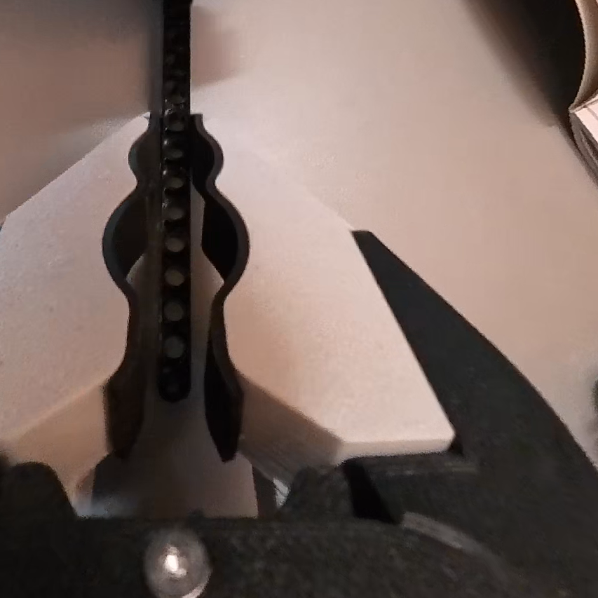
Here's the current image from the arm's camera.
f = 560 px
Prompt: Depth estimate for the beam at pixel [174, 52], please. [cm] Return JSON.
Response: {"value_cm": 14.1}

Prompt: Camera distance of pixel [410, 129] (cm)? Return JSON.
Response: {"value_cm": 17.2}

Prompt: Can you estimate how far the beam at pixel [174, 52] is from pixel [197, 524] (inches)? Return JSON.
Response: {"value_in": 4.8}

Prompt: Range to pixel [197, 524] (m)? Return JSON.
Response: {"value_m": 0.058}

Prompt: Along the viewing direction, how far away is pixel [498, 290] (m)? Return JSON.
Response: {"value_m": 0.177}

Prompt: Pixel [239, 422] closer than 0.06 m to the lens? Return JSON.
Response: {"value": false}

